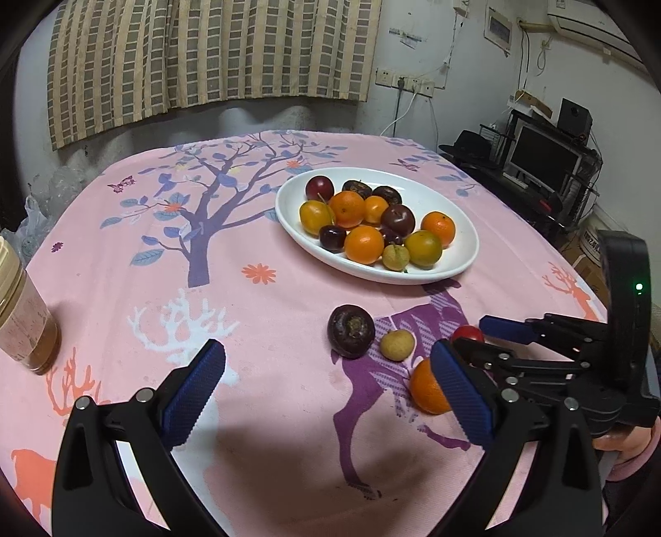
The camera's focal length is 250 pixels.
Please determine how far apart the small tan fruit located at column 396, row 345 and the white oval plate located at column 462, row 264 are. Answer in cm. Use a full sentence.
=> A straight line from the small tan fruit located at column 396, row 345 to the white oval plate located at column 462, row 264 would be 12.1 centimetres long.
Any idea how far the red tomato located at column 467, row 332 is from the dark purple fruit located at column 351, row 330 in cm? Use a full sentence.
=> A straight line from the red tomato located at column 467, row 332 to the dark purple fruit located at column 351, row 330 would be 9.7 centimetres long.
How much is the width of the dark purple fruit located at column 351, row 330 in cm? Use a full sentence.
=> The width of the dark purple fruit located at column 351, row 330 is 3.6 centimetres.
